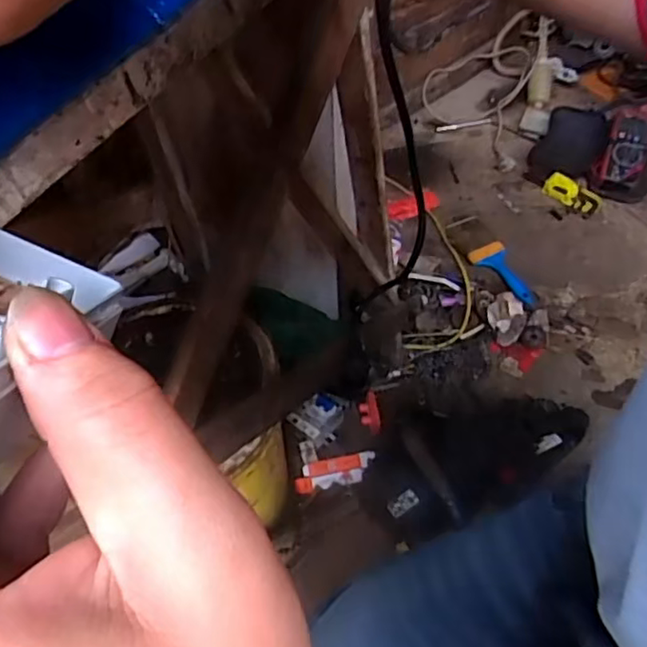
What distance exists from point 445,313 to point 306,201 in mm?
460

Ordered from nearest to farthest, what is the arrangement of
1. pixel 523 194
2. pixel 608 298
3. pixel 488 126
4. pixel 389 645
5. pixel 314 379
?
pixel 389 645 < pixel 314 379 < pixel 608 298 < pixel 523 194 < pixel 488 126

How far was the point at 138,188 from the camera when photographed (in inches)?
39.47

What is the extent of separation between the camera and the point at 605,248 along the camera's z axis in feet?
3.868

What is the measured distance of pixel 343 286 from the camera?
3.420ft

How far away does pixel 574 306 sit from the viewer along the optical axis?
3.673ft

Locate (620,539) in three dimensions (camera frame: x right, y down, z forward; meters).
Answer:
(0.207, 0.151, 0.431)

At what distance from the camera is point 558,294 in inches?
44.24

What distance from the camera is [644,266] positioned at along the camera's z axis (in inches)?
44.87

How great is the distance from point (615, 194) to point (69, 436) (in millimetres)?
1321

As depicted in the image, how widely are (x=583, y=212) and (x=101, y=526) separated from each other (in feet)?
4.139

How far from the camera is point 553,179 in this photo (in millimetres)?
1256

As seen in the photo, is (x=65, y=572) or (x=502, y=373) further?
(x=502, y=373)

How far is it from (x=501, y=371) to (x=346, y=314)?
0.300 meters

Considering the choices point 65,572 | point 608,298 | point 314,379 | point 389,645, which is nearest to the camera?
point 65,572

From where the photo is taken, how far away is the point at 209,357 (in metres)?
0.540

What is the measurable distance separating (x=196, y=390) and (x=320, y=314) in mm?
617

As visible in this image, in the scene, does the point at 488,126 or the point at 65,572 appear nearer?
the point at 65,572

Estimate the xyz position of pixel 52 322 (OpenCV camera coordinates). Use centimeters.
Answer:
(-5.5, 0.0, 12.6)

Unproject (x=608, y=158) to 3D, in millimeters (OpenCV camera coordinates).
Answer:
(575, -333, 1251)

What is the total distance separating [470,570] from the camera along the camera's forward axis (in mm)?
588

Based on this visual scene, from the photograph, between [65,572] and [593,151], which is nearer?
[65,572]

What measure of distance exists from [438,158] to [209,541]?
1321 millimetres
